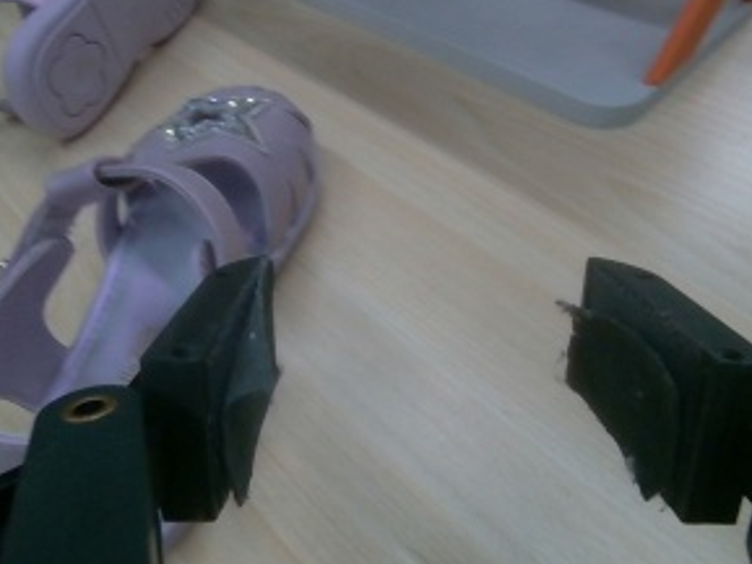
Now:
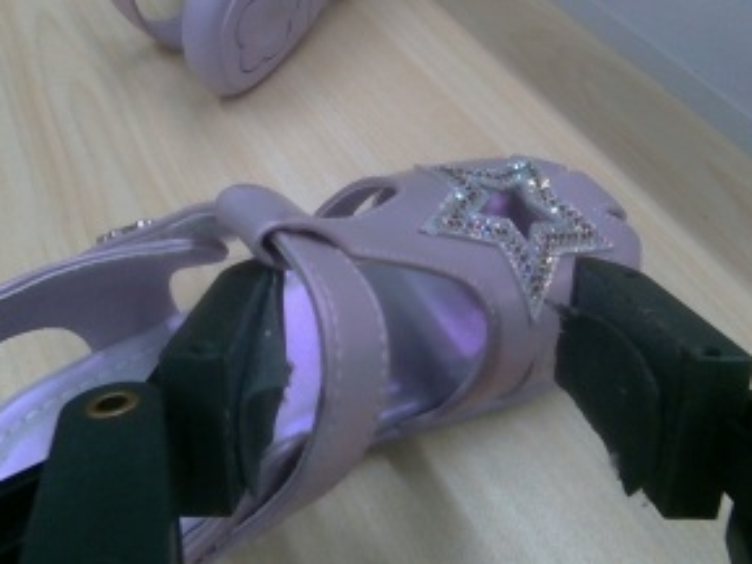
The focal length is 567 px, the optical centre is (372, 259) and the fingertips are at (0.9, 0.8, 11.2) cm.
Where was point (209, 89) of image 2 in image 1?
[50, 137]
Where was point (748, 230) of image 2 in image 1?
[485, 135]
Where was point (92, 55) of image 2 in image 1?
out of view
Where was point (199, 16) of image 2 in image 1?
[16, 79]
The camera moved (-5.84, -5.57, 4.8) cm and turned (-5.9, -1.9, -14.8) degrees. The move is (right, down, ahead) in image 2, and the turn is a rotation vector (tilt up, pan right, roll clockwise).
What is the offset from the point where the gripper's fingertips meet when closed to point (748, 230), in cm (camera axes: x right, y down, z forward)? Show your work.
In image 1: (485, 135)
Lens distortion: small
Without the rotation = (485, 135) rotated by (5.9, 1.9, 14.8) degrees = (544, 109)
Shift in x = 544 - 748 = -204 px
Pixels from centre = 544 - 372 = 172 px
Depth = (focal length * move right - pixels from centre * move ahead) / shift = (567 * (-5.84) - 172 * 4.8) / (-204) = (-3311.28 - 825.6) / (-204) = -4136.88 / (-204) = 20.3 cm
Right of the camera: about 13.6 cm
Down from the camera: about -1.1 cm
Offset = (right, down, depth) - fingertips = (13.6, -1.1, 20.3) - (0.9, 0.8, 11.2) = (12.7, -1.9, 9.1) cm
If I closed now, would that point be between the fingertips? no
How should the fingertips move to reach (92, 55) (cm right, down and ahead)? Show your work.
In image 1: out of view, so can't triangulate
Depth: about 22.5 cm
Right of the camera = (x - centre x) * depth / focal length = (92 - 372) * 22.5 / 567 = -11.1 cm
Down from the camera = (y - centre y) * depth / focal length = (55 - 259) * 22.5 / 567 = -8.1 cm
Offset = (right, down, depth) - fingertips = (-11.1, -8.1, 22.5) - (0.9, 0.8, 11.2) = (-12.0, -8.9, 11.3) cm
If I closed now, would that point be between the fingertips? no
